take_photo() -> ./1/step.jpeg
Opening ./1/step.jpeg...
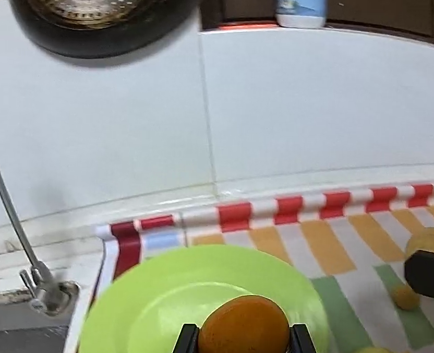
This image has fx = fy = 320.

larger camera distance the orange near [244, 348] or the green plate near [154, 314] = the green plate
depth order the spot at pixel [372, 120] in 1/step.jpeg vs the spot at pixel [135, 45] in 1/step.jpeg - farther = the spot at pixel [372, 120] in 1/step.jpeg
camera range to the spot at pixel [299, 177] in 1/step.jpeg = 415 mm
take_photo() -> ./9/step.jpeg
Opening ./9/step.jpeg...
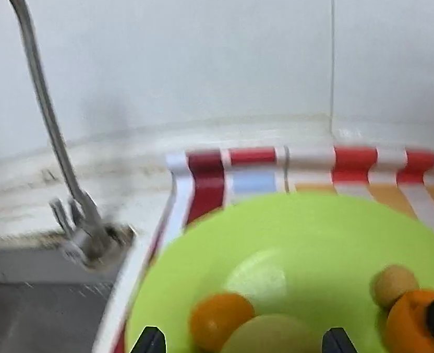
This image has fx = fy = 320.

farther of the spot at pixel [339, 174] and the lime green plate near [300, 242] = the spot at pixel [339, 174]
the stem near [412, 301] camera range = 130 mm
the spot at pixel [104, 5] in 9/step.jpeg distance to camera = 257 mm
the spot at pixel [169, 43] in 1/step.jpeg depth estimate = 334 mm
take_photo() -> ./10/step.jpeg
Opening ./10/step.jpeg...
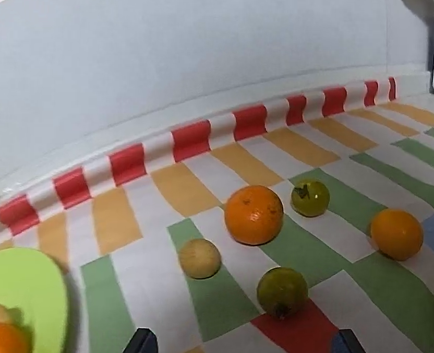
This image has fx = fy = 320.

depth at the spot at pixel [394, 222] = 180 mm
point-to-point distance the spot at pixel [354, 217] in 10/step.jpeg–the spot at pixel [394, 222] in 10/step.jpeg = 50 mm
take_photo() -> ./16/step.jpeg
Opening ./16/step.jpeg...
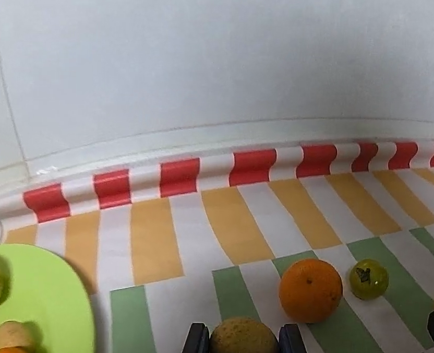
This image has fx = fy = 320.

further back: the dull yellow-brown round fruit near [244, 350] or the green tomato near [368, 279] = the green tomato
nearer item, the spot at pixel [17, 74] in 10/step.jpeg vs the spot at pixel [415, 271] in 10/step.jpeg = the spot at pixel [415, 271] in 10/step.jpeg
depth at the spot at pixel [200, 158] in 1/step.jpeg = 392 mm
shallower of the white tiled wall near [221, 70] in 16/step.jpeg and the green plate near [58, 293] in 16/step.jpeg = the green plate
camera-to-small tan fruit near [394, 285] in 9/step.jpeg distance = 154 mm
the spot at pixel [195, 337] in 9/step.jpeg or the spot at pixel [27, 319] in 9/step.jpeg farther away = the spot at pixel [27, 319] in 9/step.jpeg
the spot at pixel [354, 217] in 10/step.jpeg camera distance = 230 mm
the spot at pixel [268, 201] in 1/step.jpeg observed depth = 395 mm
